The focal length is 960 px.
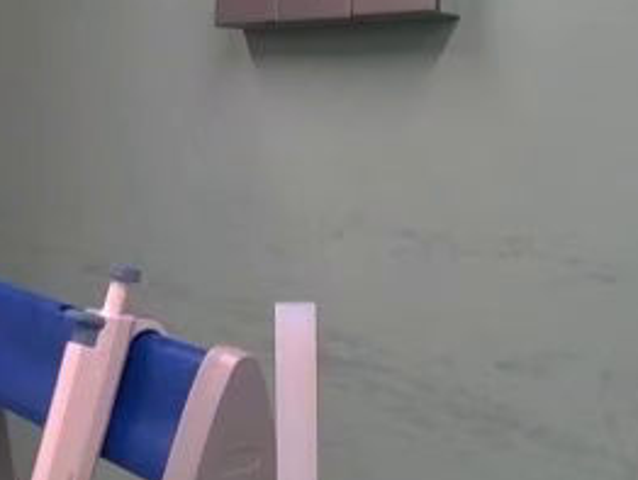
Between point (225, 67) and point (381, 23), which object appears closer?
point (381, 23)

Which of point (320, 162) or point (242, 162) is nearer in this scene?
point (320, 162)

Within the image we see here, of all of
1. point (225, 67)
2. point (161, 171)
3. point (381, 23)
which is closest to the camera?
point (381, 23)

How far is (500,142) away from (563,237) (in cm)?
9.0

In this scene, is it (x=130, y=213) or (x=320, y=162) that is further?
(x=130, y=213)

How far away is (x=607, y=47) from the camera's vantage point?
0.709 meters

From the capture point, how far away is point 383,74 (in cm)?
83.8

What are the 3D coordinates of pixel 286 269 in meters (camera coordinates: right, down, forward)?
(-0.033, 0.027, 0.917)

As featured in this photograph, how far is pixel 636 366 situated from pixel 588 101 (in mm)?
195

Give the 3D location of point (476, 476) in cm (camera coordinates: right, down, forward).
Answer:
(12.5, 19.0, 79.2)

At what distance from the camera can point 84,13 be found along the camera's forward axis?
1.113m

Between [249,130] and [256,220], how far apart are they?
0.089m

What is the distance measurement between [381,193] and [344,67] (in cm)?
12.1

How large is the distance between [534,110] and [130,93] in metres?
0.494

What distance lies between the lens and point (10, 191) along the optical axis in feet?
4.029

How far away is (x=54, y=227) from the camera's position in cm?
116.2

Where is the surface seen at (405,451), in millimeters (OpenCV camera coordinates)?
(72, 180, 836)

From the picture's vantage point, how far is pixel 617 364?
0.714 meters

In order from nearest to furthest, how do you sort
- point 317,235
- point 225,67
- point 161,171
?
point 317,235 → point 225,67 → point 161,171

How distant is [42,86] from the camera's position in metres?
1.175

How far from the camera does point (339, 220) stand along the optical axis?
34.38 inches

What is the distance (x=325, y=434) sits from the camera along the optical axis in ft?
2.922

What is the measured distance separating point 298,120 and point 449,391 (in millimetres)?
285
